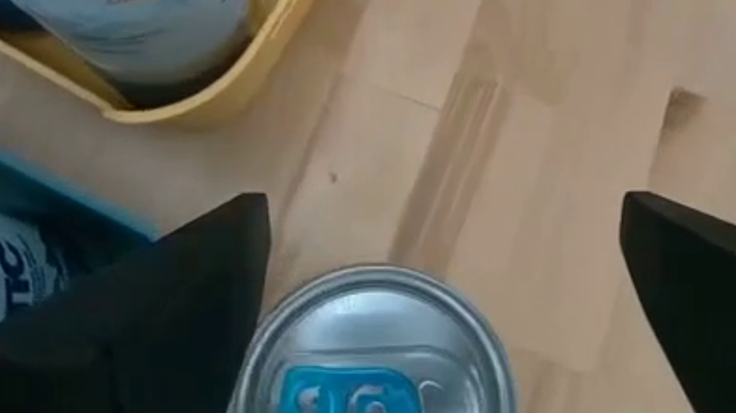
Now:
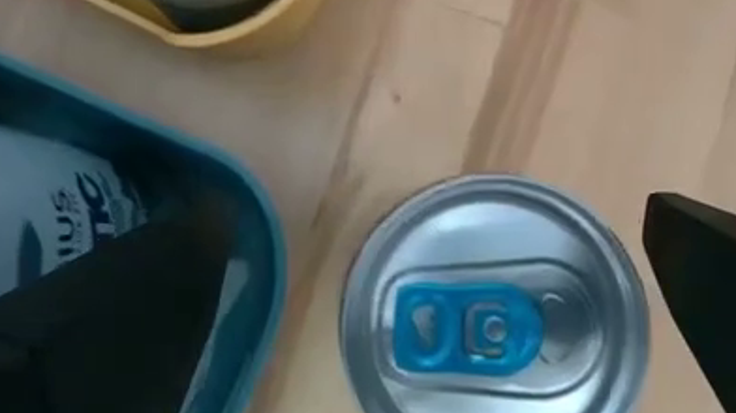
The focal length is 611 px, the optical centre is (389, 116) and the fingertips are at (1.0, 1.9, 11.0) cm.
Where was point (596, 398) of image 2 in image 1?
out of view
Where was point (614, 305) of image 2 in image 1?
[491, 393]
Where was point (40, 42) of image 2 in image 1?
out of view
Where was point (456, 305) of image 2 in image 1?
[341, 389]
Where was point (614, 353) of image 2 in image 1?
out of view
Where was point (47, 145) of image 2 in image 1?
out of view
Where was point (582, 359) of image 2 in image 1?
out of view
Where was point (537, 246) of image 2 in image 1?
[420, 335]
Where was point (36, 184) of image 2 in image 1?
out of view
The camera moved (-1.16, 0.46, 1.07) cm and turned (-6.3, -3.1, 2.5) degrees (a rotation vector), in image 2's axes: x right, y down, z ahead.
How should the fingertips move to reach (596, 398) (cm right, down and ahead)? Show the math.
Same point in image 1: out of view, so can't triangulate
Depth ~ 10.3 cm
Right of the camera = (x - centre x) * depth / focal length = (596 - 389) * 10.3 / 611 = 3.5 cm
Down from the camera = (y - centre y) * depth / focal length = (398 - 116) * 10.3 / 611 = 4.8 cm
From the fingertips = (right, down, depth) - fingertips = (3.5, 4.8, 10.3) - (1.0, 1.9, 11.0) = (2.5, 2.9, -0.7) cm
Is that point where the fingertips would close? no
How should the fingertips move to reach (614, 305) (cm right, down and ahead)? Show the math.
Same point in image 1: (491, 393)
Lens distortion: small
With the camera's turn undone = (491, 393) rotated by (6.3, 3.1, -2.5) degrees = (531, 313)
Shift in x = 531 - 614 = -83 px
Pixels from centre = 531 - 389 = 142 px
Depth = (focal length * move right - pixels from centre * move ahead) / shift = (611 * (-1.16) - 142 * 1.07) / (-83) = (-708.76 - 151.94) / (-83) = -860.7 / (-83) = 10.4 cm
Right of the camera = (x - centre x) * depth / focal length = (614 - 389) * 10.4 / 611 = 3.8 cm
Down from the camera = (y - centre y) * depth / focal length = (305 - 116) * 10.4 / 611 = 3.2 cm
From the fingertips = (right, down, depth) - fingertips = (3.8, 3.2, 10.4) - (1.0, 1.9, 11.0) = (2.8, 1.3, -0.6) cm
Is that point where the fingertips would close? maybe
